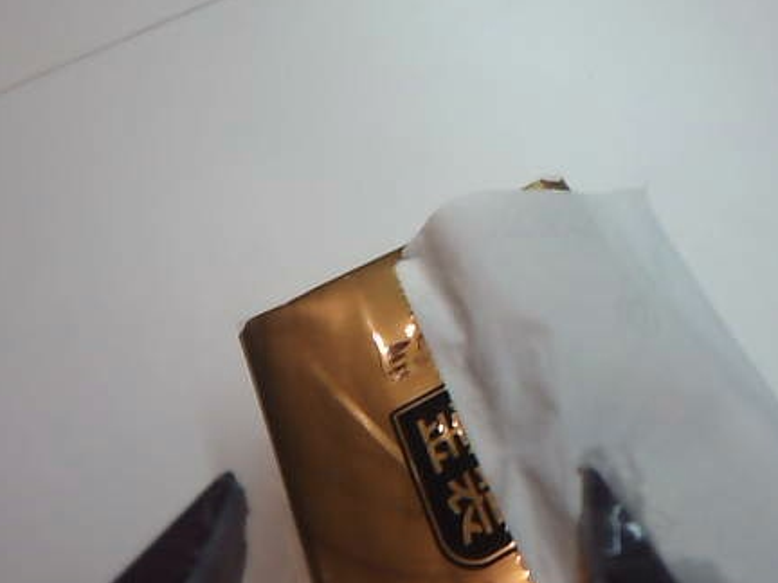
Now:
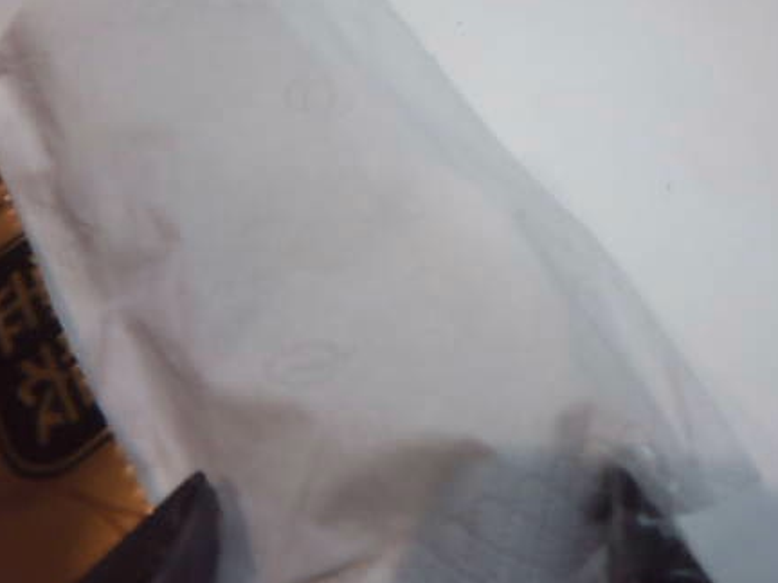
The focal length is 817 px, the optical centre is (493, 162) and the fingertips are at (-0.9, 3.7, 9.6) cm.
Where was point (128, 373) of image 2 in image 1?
[522, 506]
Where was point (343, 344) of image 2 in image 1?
[674, 516]
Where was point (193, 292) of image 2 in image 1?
[568, 452]
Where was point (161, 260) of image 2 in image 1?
[544, 423]
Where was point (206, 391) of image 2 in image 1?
[579, 531]
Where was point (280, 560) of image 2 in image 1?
out of view
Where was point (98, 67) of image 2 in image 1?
[495, 272]
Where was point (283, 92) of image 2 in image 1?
[617, 307]
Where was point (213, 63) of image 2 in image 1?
[569, 278]
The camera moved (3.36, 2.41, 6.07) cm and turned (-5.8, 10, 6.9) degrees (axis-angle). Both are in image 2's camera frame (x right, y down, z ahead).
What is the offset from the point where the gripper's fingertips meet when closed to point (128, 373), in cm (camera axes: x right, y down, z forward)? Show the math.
Same point in image 1: (522, 506)
Lens distortion: small
Corrected for the turn = (522, 506) rotated by (5.8, -10, -6.9) degrees = (416, 416)
Shift in x = 416 − 128 = 288 px
Pixels from centre = 416 − 493 = -77 px
Depth = (focal length × move right − pixels from centre × move ahead) / shift = (817 × 3.36 − (-77) × 6.07) / 288 = (2745.12 − (-467.39)) / 288 = 3212.51 / 288 = 11.2 cm
Right of the camera = (x − centre x) × depth / focal length = (128 − 493) × 11.2 / 817 = -5.0 cm
Down from the camera = (y − centre y) × depth / focal length = (373 − 162) × 11.2 / 817 = 2.9 cm
Offset = (right, down, depth) − fingertips = (-5.0, 2.9, 11.2) − (-0.9, 3.7, 9.6) = (-4.1, -0.8, 1.6) cm
Between the fingers? no
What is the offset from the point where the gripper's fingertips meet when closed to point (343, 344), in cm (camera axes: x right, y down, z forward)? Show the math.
Same point in image 1: (674, 516)
Lens distortion: small
Corrected for the turn = (674, 516) rotated by (5.8, -10, -6.9) degrees = (559, 400)
Shift in x = 559 − 343 = 216 px
Pixels from centre = 559 − 493 = 66 px
Depth = (focal length × move right − pixels from centre × move ahead) / shift = (817 × 3.36 − 66 × 6.07) / 216 = (2745.12 − 400.62) / 216 = 2344.5 / 216 = 10.9 cm
Right of the camera = (x − centre x) × depth / focal length = (343 − 493) × 10.9 / 817 = -2.0 cm
Down from the camera = (y − centre y) × depth / focal length = (344 − 162) × 10.9 / 817 = 2.4 cm
Offset = (right, down, depth) − fingertips = (-2.0, 2.4, 10.9) − (-0.9, 3.7, 9.6) = (-1.1, -1.3, 1.3) cm
Between the fingers? no
